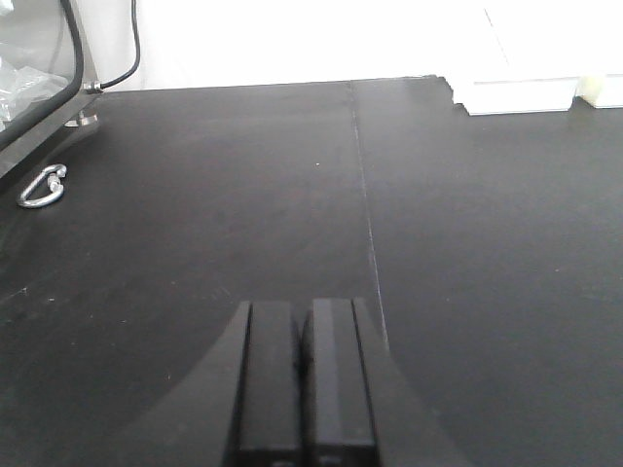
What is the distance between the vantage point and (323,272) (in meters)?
0.377

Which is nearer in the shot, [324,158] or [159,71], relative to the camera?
[324,158]

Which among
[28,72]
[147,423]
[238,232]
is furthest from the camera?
[28,72]

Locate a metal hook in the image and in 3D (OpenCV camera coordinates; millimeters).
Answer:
(42, 188), at (-286, -27, 538)

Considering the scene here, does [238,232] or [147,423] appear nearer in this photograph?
[147,423]

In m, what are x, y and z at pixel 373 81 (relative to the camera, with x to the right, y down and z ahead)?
(0.122, -0.220, 0.808)

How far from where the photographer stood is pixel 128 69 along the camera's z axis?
33.05 inches

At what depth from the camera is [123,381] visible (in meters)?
0.298

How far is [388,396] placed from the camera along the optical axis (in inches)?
3.15

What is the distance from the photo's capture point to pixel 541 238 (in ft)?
1.298

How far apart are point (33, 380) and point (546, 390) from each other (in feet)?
1.006

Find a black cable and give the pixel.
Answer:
[137,47]

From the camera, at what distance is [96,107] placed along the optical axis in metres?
0.784

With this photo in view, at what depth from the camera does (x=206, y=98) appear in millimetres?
787

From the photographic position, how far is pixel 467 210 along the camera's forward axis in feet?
1.445

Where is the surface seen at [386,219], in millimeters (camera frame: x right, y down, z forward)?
(79, 7, 437)

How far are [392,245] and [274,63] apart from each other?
1.708 feet

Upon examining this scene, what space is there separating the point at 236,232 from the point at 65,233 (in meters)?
0.162
